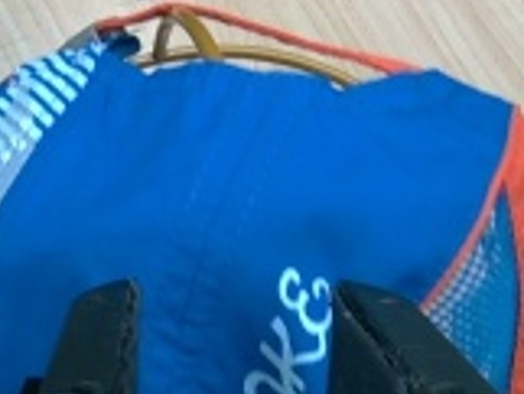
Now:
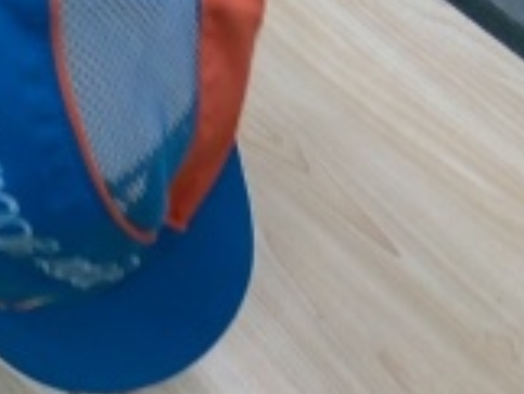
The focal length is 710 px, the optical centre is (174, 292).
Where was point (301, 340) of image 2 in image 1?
out of view
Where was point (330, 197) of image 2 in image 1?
out of view
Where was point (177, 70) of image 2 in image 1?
out of view
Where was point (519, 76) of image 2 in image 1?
out of view
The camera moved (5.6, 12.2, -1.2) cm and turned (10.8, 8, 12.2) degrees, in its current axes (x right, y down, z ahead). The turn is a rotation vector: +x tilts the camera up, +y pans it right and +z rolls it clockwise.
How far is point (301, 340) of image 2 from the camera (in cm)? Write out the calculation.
In image 1: out of view, so can't triangulate
Estimated depth: about 36.7 cm
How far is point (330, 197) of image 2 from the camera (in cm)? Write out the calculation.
In image 1: out of view, so can't triangulate
Estimated depth: about 41.0 cm
